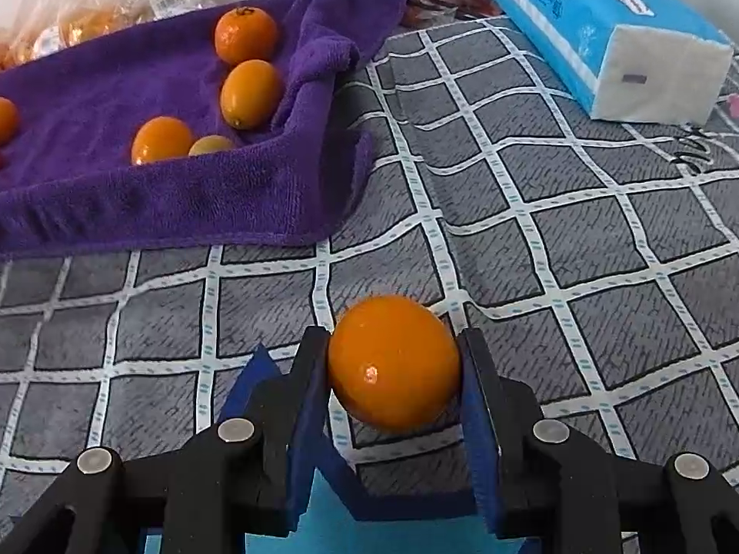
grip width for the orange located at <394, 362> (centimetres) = 3.2
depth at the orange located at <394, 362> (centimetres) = 10.0
